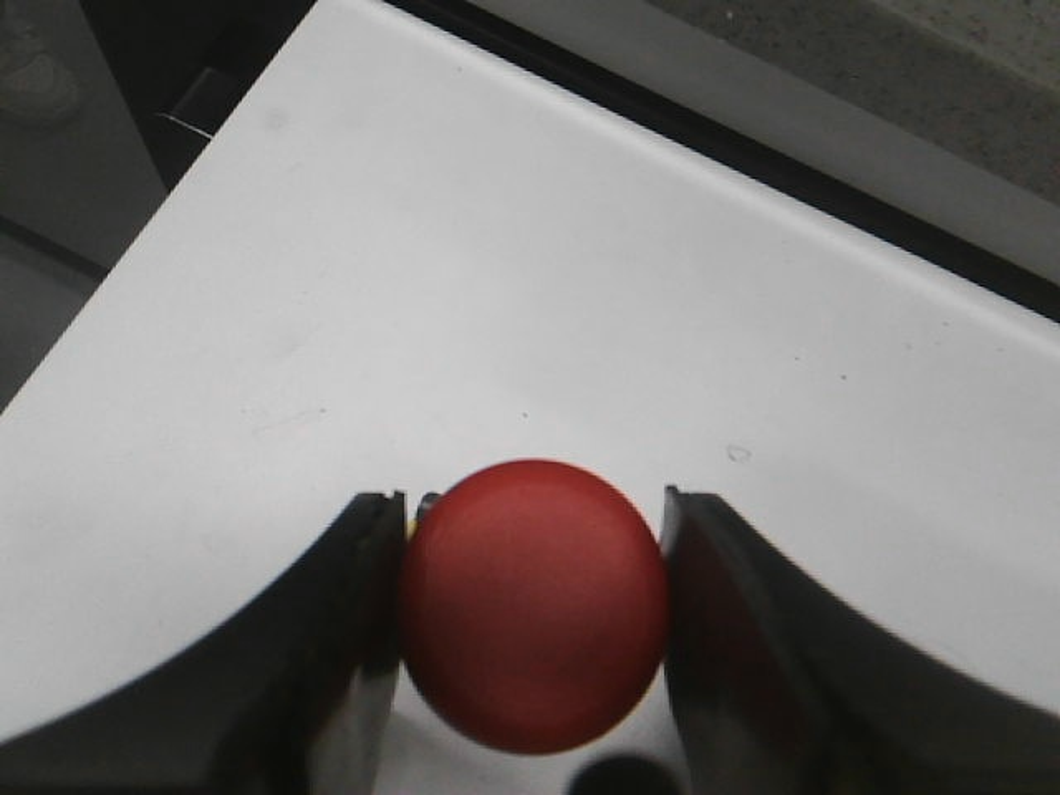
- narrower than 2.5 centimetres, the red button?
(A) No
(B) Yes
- (A) No
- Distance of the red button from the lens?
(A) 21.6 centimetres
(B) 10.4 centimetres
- (B) 10.4 centimetres
